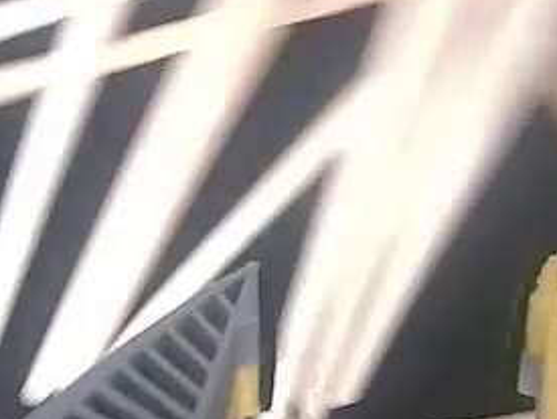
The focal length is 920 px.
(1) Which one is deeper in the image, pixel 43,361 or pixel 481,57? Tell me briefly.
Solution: Ranking pixel 481,57 and pixel 43,361 by depth, the farther comes out as pixel 43,361.
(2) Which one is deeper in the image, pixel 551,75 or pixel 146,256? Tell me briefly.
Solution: Ranking pixel 146,256 and pixel 551,75 by depth, the farther comes out as pixel 146,256.
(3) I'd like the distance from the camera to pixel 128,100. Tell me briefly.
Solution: Pixel 128,100 is at a depth of 7.3 inches.
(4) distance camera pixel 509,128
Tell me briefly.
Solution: Pixel 509,128 lies at roughly 7.0 inches from the camera.
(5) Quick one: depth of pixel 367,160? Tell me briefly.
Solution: The camera is separated from pixel 367,160 by 7.2 inches.
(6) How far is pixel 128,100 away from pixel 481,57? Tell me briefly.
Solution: The distance separating pixel 128,100 and pixel 481,57 is roughly 2.8 inches.
